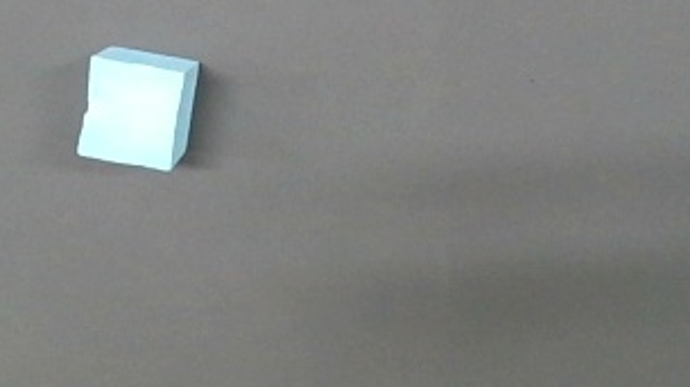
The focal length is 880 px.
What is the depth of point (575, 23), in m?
0.578
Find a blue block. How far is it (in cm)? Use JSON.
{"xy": [141, 93], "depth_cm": 53.3}
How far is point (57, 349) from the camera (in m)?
0.635
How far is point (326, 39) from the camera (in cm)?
58.1
